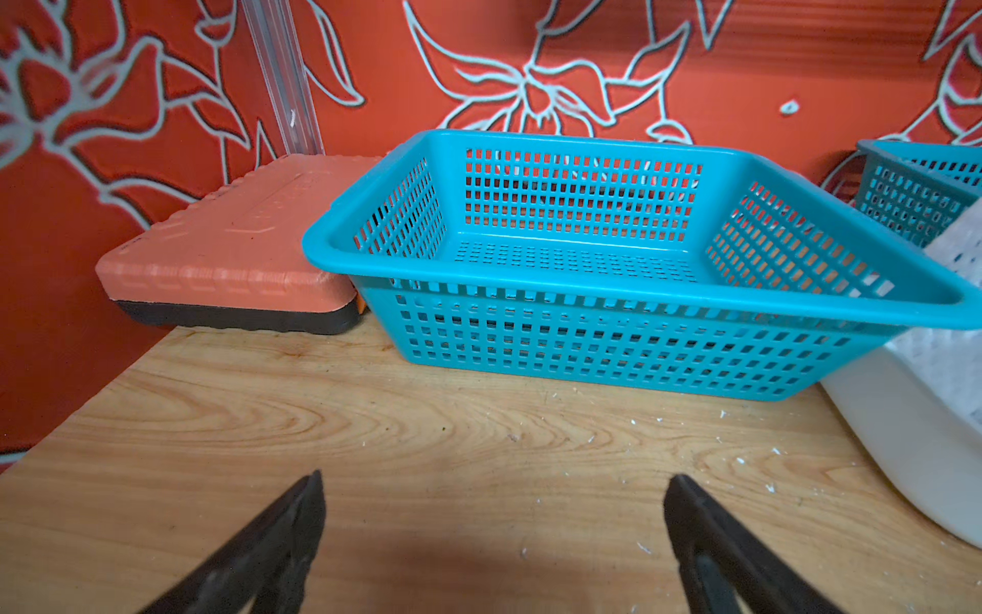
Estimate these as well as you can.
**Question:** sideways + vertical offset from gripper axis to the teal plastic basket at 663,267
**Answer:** 17.7cm right; 5.2cm down

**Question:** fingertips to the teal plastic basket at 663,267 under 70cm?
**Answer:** yes

